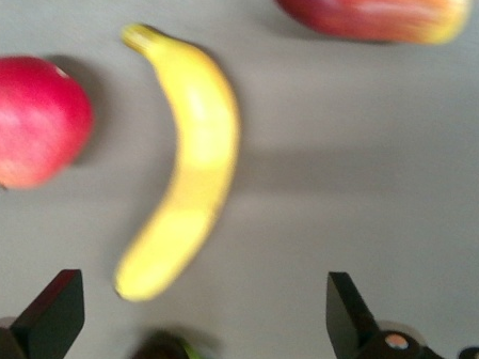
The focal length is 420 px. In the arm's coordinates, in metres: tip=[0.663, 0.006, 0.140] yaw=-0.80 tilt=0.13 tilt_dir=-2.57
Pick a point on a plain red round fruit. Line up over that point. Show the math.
Plain red round fruit: at (18, 123)
Going straight down, the gripper lands at: (218, 201)
Gap right in the image ~ -0.105 m
Gap up in the image ~ 0.057 m
Image right, in the arm's axes = (cos(yaw), sin(yaw)) = (cos(-0.80), sin(-0.80)) = (0.697, -0.717)
Image up, in the arm's axes = (-sin(yaw), cos(yaw)) = (0.717, 0.697)
Move = gap right * image right + gap up * image up = -0.105 * (0.697, -0.717) + 0.057 * (0.717, 0.697) = (-0.032, 0.115) m
New position = tip + move = (0.663, 0.006) + (-0.032, 0.115) = (0.631, 0.121) m
Length of the move = sqrt((-0.032)**2 + 0.115**2) = 0.119 m
Lined up before moving (within 0.02 m)? 0.119 >= 0.02, so no
